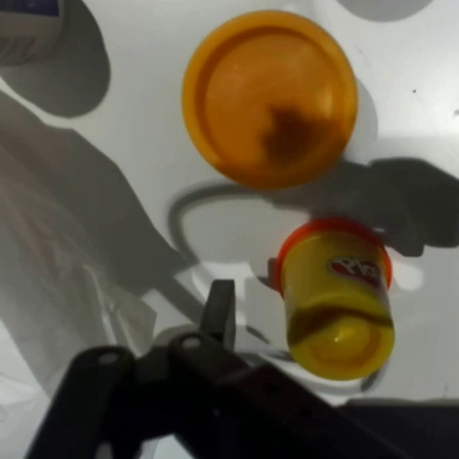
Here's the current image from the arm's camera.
The yellow cup located at x=339, y=306 measures 1.5 in across.
The red lid located at x=334, y=227 and the yellow cup located at x=339, y=306 differ in depth, and the closer of them is the yellow cup.
